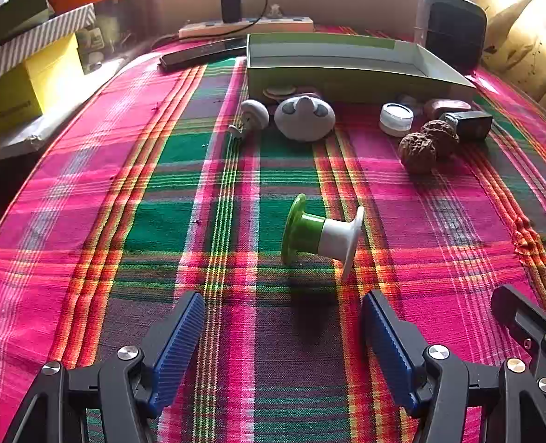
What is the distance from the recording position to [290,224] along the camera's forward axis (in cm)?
11.7

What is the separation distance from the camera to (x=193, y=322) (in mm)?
103

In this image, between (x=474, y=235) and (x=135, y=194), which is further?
(x=135, y=194)

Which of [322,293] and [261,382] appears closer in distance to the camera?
[261,382]

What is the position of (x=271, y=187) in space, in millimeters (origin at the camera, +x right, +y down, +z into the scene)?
(-1, -21, 170)

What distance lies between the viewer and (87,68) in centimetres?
39.3

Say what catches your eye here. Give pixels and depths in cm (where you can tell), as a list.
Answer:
- grey-white oval gadget (304, 118): 19.5 cm
- small white jar (396, 119): 19.8 cm
- shallow green tray (348, 67)

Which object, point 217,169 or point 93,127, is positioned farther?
point 93,127

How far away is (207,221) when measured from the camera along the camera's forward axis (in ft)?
0.508

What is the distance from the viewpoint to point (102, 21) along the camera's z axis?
1.278 ft

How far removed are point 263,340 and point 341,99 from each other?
21.6 centimetres

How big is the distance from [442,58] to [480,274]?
0.375 meters

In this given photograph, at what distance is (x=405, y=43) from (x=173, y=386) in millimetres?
438

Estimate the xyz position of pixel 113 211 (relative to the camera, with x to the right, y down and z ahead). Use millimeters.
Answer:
(-102, -7, 162)

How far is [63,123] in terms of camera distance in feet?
0.960

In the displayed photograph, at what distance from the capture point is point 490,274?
4.87 inches

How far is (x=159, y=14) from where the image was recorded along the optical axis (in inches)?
20.85

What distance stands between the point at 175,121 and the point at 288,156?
111 mm
